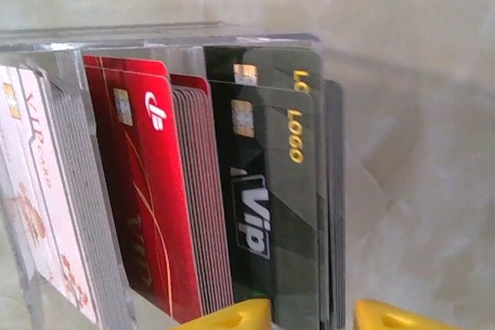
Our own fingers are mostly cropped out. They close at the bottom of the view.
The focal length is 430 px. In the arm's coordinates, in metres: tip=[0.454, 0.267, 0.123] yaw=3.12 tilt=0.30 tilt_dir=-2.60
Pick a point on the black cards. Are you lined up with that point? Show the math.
Black cards: pixel (273, 210)
Where the gripper would land: (278, 237)
Error right in the picture ≈ -0.001 m
Error up in the picture ≈ 0.009 m
Picture right, in the arm's axes = (cos(yaw), sin(yaw)) = (cos(3.12), sin(3.12)) = (-1.000, 0.022)
Picture up, in the arm's axes = (-sin(yaw), cos(yaw)) = (-0.022, -1.000)
Move = error right × picture right + error up × picture up = -0.001 × (-1.000, 0.022) + 0.009 × (-0.022, -1.000) = (0.001, -0.009) m
Goal = tip + move = (0.454, 0.267) + (0.001, -0.009) = (0.455, 0.258) m
Length of the move = √(0.001² + (-0.009)²) = 0.009 m
Lined up (within 0.02 m)? 0.009 < 0.02, so yes
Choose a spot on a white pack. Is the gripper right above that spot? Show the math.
White pack: pixel (29, 177)
Where the gripper would land: (278, 237)
Error right in the picture ≈ -0.073 m
Error up in the picture ≈ 0.017 m
Picture right, in the arm's axes = (cos(yaw), sin(yaw)) = (cos(3.12), sin(3.12)) = (-1.000, 0.022)
Picture up, in the arm's axes = (-sin(yaw), cos(yaw)) = (-0.022, -1.000)
Move = error right × picture right + error up × picture up = -0.073 × (-1.000, 0.022) + 0.017 × (-0.022, -1.000) = (0.073, -0.019) m
Goal = tip + move = (0.454, 0.267) + (0.073, -0.019) = (0.527, 0.248) m
Length of the move = √(0.073² + (-0.019)²) = 0.075 m
Lined up (within 0.02 m)? 0.075 ≥ 0.02, so no
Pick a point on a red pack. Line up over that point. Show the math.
Red pack: pixel (143, 199)
Where the gripper would land: (278, 237)
Error right in the picture ≈ -0.039 m
Error up in the picture ≈ 0.011 m
Picture right, in the arm's axes = (cos(yaw), sin(yaw)) = (cos(3.12), sin(3.12)) = (-1.000, 0.022)
Picture up, in the arm's axes = (-sin(yaw), cos(yaw)) = (-0.022, -1.000)
Move = error right × picture right + error up × picture up = -0.039 × (-1.000, 0.022) + 0.011 × (-0.022, -1.000) = (0.039, -0.012) m
Goal = tip + move = (0.454, 0.267) + (0.039, -0.012) = (0.493, 0.255) m
Length of the move = √(0.039² + (-0.012)²) = 0.041 m
Lined up to begin with (within 0.02 m)? 0.041 ≥ 0.02, so no
